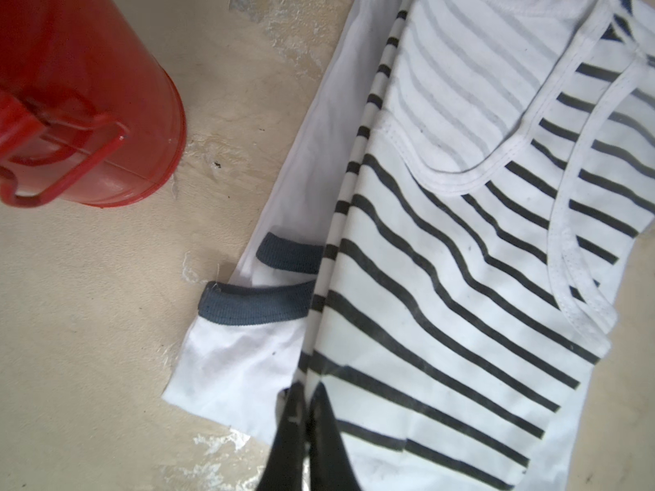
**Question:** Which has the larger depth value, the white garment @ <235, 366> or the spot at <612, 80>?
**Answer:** the spot at <612, 80>

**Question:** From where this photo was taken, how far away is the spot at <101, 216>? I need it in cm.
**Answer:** about 15.4 centimetres

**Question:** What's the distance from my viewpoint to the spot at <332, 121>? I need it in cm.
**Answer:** about 17.5 centimetres

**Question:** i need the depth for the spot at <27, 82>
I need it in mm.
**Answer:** about 63 millimetres

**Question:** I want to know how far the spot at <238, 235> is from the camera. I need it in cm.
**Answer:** about 16.7 centimetres

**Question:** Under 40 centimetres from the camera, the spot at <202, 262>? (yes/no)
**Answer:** yes

